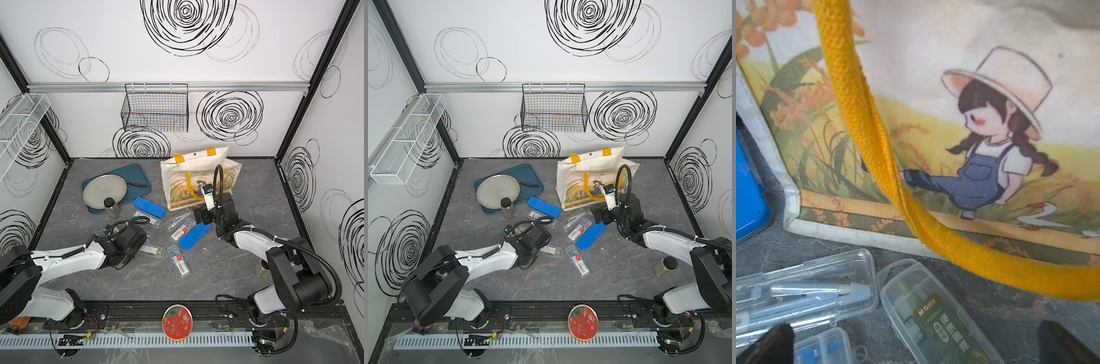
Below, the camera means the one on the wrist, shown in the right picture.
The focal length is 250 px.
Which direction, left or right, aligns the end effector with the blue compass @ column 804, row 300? Hmm, left.
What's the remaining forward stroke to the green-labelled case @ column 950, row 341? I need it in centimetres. Roughly 4.8 centimetres.
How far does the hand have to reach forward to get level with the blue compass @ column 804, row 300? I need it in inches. The blue compass @ column 804, row 300 is 2.9 inches ahead.
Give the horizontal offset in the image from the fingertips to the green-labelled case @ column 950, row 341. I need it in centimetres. 2.2 centimetres right.
